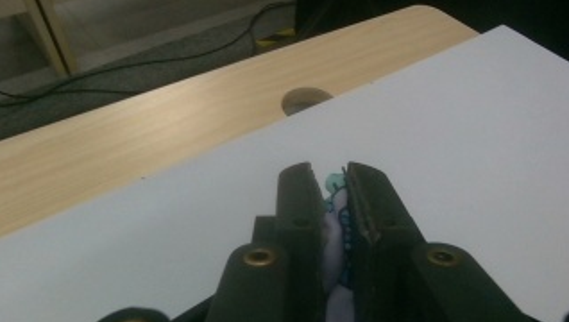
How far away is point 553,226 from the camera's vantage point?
0.803 feet

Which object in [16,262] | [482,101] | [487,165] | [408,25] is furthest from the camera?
[408,25]

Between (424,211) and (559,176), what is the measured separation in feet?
0.377

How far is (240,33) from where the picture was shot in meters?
1.573

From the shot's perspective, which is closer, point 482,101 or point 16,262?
point 16,262

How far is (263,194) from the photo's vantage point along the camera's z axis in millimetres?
244

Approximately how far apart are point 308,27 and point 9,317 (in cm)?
125.6

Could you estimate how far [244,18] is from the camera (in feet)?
5.376

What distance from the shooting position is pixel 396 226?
0.080m

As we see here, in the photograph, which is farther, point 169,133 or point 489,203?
point 169,133

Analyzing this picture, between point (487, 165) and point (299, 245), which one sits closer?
point (299, 245)

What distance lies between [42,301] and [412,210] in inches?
8.31

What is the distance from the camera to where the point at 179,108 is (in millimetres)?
321

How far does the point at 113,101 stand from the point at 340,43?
1.052 m

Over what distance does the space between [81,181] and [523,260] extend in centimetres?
28.8

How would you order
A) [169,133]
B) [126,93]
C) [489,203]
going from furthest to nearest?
[126,93] → [169,133] → [489,203]

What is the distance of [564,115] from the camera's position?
0.321 metres

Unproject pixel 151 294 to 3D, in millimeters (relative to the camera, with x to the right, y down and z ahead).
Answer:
(-68, 68, 197)

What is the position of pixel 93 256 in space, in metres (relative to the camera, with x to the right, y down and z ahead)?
(-0.102, 0.051, 0.207)

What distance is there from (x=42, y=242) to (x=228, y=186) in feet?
0.347

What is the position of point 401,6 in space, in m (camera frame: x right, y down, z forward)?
(0.369, -0.486, 1.223)

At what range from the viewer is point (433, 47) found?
16.29 inches

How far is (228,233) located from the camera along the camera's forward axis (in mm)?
223
